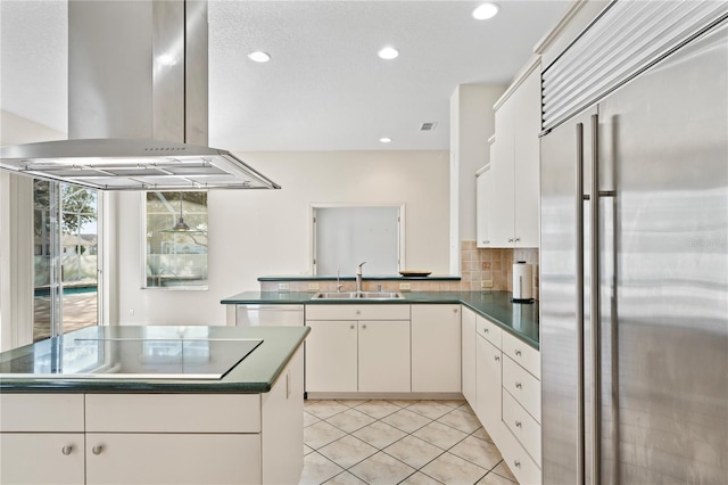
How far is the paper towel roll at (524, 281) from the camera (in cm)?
295.3
